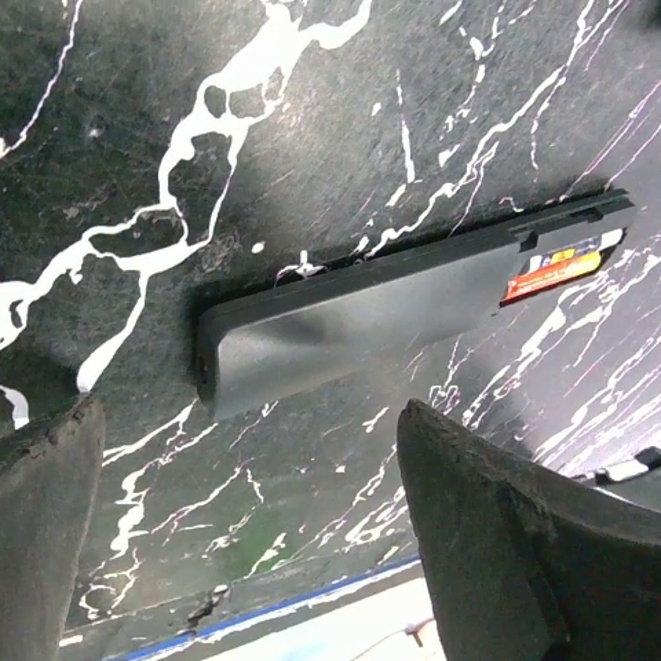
Operator: Quick sanity check: is the black remote closer than 9 centimetres to the end effector tips? Reply YES or NO.
Robot: YES
